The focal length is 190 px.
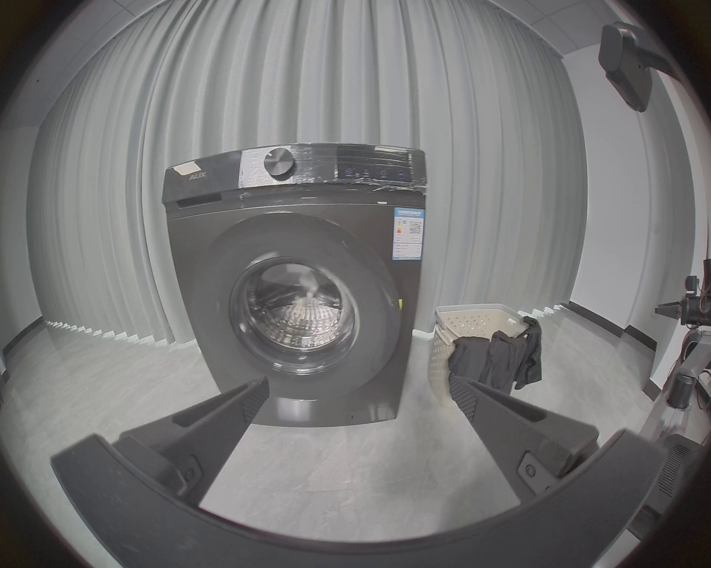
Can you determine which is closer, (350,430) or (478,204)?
(350,430)

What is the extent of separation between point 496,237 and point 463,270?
31.9 cm

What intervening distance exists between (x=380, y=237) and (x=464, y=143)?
994 millimetres

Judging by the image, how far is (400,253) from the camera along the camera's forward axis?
0.408 metres

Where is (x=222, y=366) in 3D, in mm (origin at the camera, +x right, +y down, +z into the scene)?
(-379, 238, 457)

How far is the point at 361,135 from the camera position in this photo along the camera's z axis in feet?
2.425

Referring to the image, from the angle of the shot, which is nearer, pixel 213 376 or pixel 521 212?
pixel 213 376

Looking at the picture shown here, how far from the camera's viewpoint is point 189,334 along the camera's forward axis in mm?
963

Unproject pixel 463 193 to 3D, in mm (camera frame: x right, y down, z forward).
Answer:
(606, -505, 936)

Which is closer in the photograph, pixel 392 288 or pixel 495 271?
pixel 392 288

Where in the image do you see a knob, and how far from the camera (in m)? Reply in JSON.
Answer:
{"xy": [277, 162], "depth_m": 0.309}

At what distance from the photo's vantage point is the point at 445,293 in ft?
3.761

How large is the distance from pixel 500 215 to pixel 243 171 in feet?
4.375

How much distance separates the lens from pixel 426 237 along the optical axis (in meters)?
1.008

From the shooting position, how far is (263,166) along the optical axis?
316mm

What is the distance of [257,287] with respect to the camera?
1.489 feet

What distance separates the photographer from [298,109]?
68.6 cm

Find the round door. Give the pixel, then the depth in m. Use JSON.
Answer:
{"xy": [293, 315], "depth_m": 0.514}

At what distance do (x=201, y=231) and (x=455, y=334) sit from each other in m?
0.762
